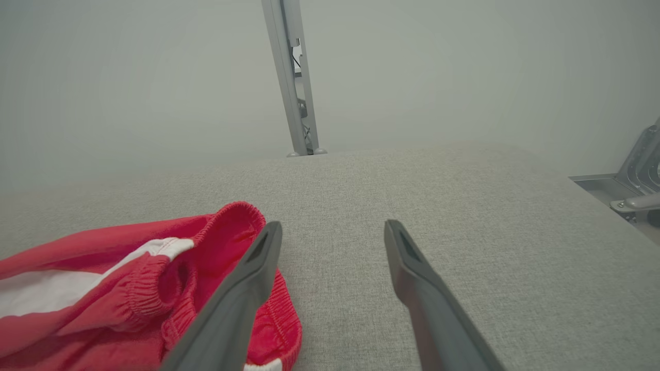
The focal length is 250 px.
How far away does the grey metal post at (291, 78) sit from the point where this was shot?
(a) 60.3 centimetres (b) 32.2 centimetres
a
Which is further into the scene, pixel (269, 267) or pixel (543, 316)?
(a) pixel (269, 267) (b) pixel (543, 316)
b
Depth to pixel (589, 88), please.
(a) 114.1 centimetres (b) 61.0 centimetres
b
Distance of pixel (264, 35) from the lens?
(a) 119.1 centimetres (b) 54.4 centimetres (c) 260.6 centimetres
b
Which is closer: pixel (95, 334), pixel (109, 256)?
(a) pixel (95, 334) (b) pixel (109, 256)
a
